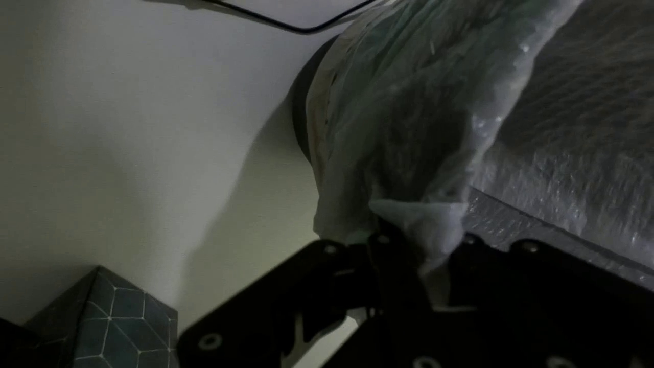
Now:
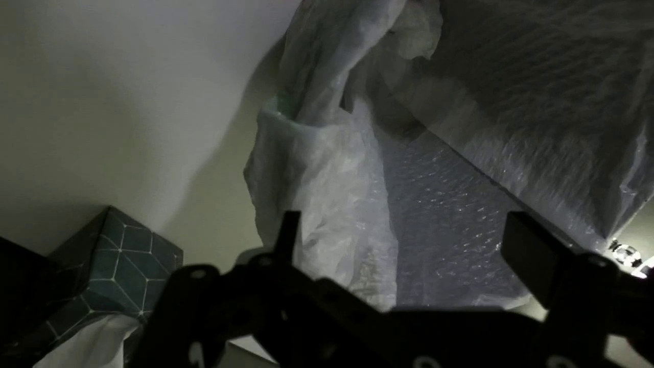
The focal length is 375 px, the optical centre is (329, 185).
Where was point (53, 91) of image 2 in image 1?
[45, 144]
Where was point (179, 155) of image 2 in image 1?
[178, 209]
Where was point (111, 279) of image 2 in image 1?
[99, 355]
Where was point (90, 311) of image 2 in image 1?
out of view
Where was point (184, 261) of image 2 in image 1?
[178, 325]
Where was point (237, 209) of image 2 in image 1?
[239, 264]
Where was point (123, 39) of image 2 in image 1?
[126, 89]
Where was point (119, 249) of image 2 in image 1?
[109, 317]
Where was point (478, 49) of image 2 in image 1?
hidden
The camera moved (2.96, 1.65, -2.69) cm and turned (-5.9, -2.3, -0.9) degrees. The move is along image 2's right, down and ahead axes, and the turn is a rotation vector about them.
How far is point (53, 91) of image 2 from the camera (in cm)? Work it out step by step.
Match in image 1: (45, 144)
Lens distortion: small
Corrected for the turn = (45, 144) rotated by (5.9, 2.3, 0.9) degrees = (64, 102)
Parallax in x = 64 - 53 = 11 px
Pixels from centre = 64 - 329 = -265 px
Depth = (focal length × move right - pixels from centre × move ahead) / parallax = (375 × 2.96 - (-265) × (-2.69)) / 11 = (1110 - 712.85) / 11 = 397.15 / 11 = 36.1 cm
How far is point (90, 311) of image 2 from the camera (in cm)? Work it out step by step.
Match in image 1: out of view, so can't triangulate
Depth by eye ≈ 37.2 cm
